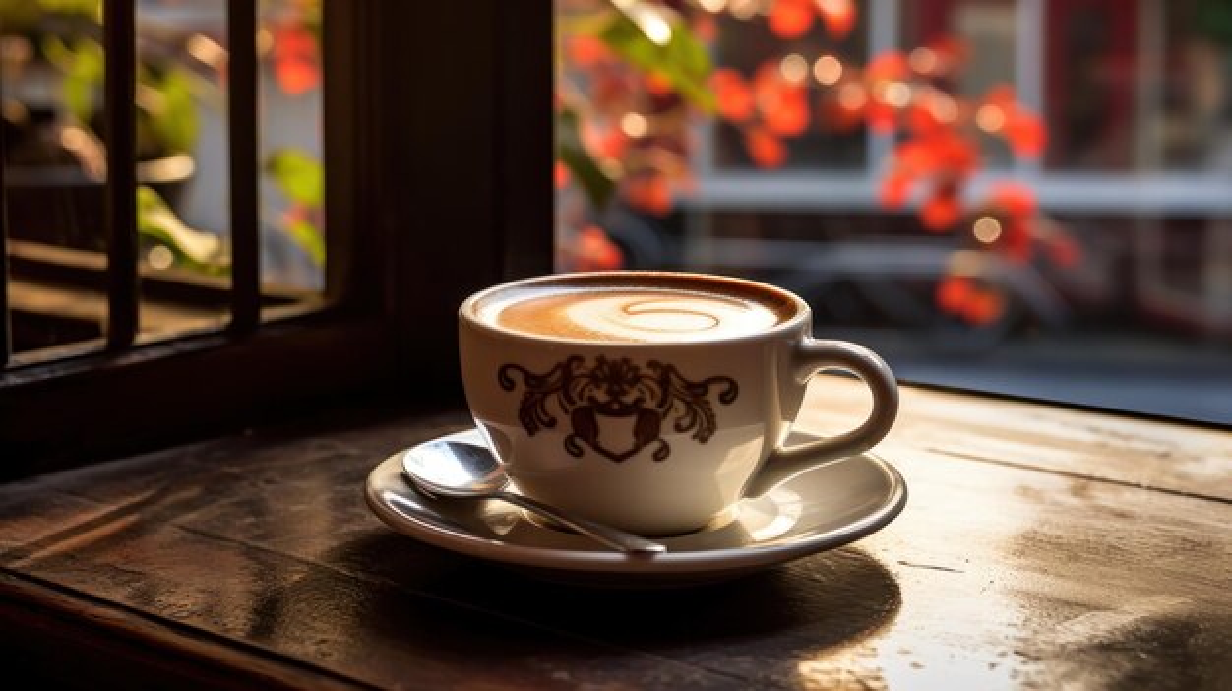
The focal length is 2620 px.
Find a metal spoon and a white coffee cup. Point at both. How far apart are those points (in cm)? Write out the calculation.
Metal spoon: at (491, 483), depth ~ 77.3 cm
White coffee cup: at (652, 390), depth ~ 70.5 cm
Offset in the image plane ~ 5.5 cm
Depth offset = 77.3 - 70.5 = 6.8 cm
Total distance = sqrt(offset in the image plane**2 + depth offset**2) = sqrt(5.5**2 + 6.8**2) = 8.7 cm
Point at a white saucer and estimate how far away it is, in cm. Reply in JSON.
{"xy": [687, 556], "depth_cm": 69.8}
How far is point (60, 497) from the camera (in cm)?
82.2
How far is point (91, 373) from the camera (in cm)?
85.7
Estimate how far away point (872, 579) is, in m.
0.74
